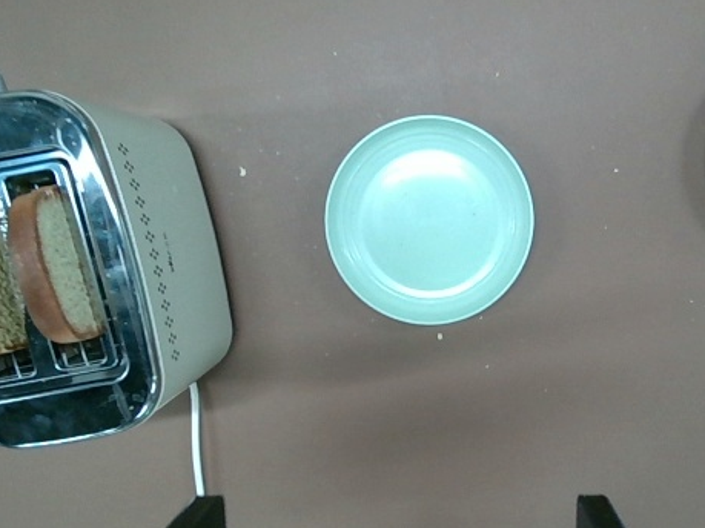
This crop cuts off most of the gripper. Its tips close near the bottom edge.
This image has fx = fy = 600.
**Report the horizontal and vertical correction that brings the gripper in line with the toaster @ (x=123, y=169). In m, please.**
0.220 to the left, 0.121 up

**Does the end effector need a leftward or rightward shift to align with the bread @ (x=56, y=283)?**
left

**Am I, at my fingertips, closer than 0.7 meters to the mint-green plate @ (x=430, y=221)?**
Yes

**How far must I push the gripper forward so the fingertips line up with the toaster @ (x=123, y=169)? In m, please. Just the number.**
0.275

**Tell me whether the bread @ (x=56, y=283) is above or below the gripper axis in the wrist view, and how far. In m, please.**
0.043 up

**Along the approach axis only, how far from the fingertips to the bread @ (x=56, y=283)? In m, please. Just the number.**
0.222

